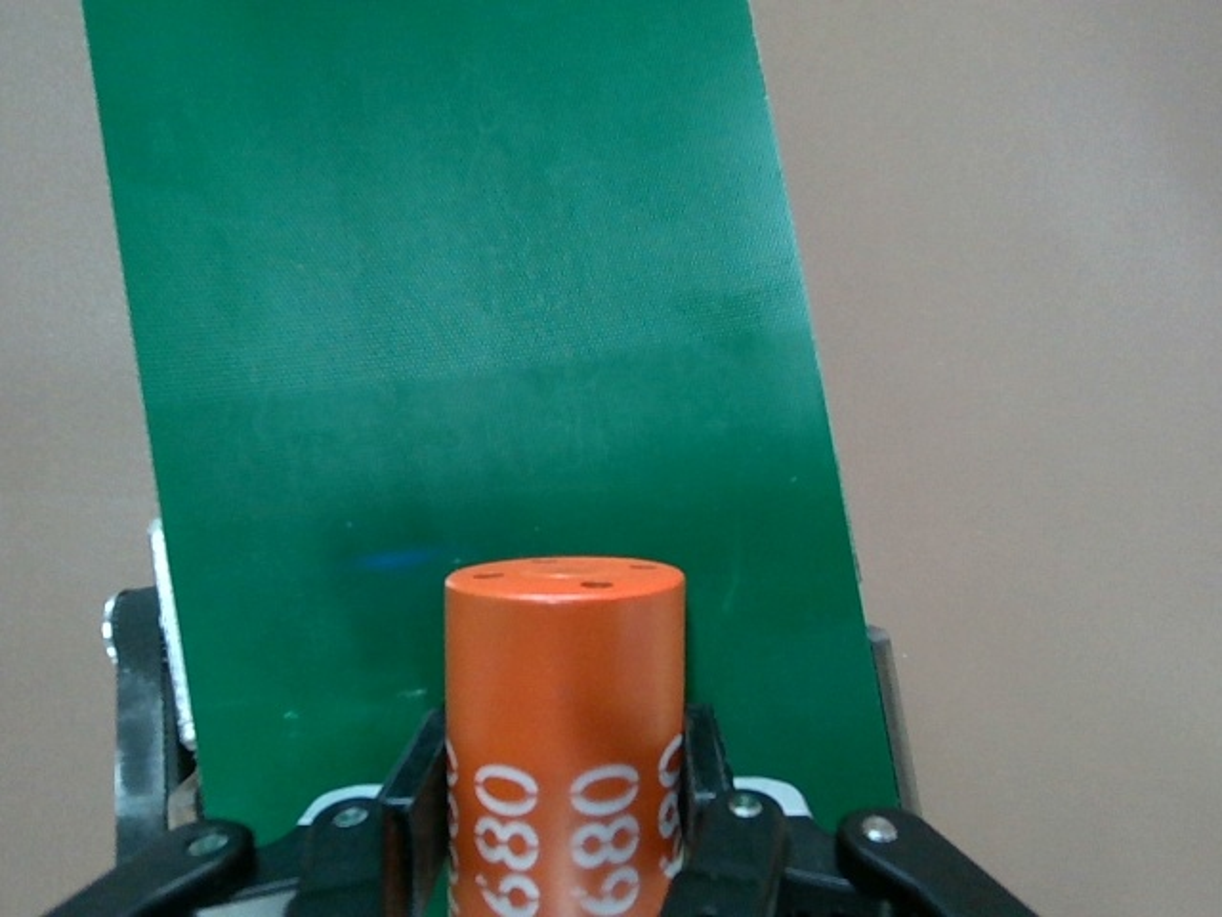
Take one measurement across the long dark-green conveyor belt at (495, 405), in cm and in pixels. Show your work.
Real size ≈ 14.7 cm
Endpoints: (154, 458), (815, 356)
Apparent size = sqrt((815 - 154)^2 + (458 - 356)^2) = 669 px
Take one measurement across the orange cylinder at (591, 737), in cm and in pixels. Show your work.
Real size ≈ 4.0 cm
Endpoints: (447, 737), (680, 737)
Apparent size = 680 - 447 = 233 px
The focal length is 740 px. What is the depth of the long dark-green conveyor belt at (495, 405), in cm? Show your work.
Distance = focal length * real size / apparent size = 740 * 14.7 / 669 = 16.3 cm
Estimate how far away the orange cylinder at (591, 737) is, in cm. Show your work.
Distance = focal length * real size / apparent size = 740 * 4.0 / 233 = 12.7 cm
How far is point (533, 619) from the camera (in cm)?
11.6
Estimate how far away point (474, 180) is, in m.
0.166
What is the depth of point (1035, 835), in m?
0.256
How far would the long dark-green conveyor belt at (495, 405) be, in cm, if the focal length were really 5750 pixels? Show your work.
Distance = focal length * real size / apparent size = 5750 * 14.7 / 669 = 126.3 cm
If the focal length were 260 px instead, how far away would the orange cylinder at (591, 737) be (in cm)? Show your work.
Distance = focal length * real size / apparent size = 260 * 4.0 / 233 = 4.5 cm
